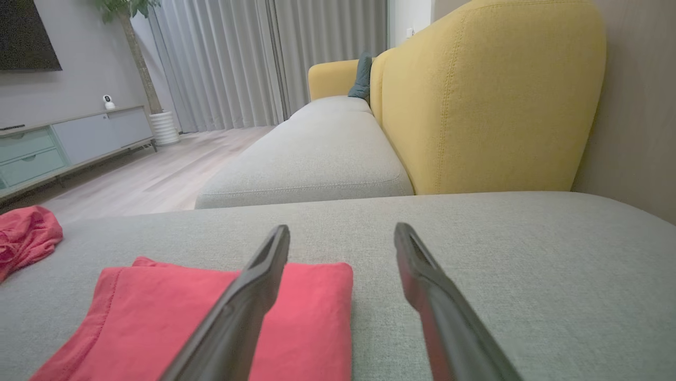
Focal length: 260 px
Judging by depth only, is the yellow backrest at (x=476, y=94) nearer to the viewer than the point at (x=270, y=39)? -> Yes.
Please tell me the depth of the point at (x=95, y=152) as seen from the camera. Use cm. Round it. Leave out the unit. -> 212
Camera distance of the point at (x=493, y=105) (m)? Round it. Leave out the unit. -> 0.46
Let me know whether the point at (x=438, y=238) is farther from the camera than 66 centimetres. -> No.
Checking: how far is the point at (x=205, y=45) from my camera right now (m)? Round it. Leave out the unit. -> 3.28
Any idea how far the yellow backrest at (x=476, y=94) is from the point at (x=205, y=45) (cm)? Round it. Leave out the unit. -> 393
